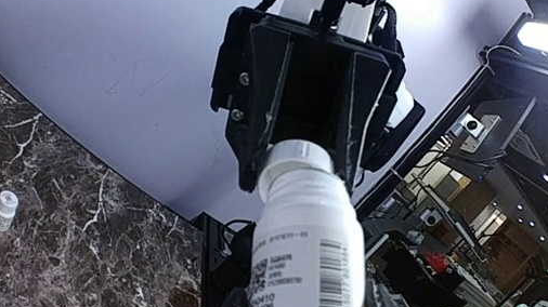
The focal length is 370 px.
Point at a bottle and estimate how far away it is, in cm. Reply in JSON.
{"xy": [308, 245], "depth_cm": 8.8}
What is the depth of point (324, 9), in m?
0.187
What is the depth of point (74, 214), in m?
0.478
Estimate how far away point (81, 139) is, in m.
0.706
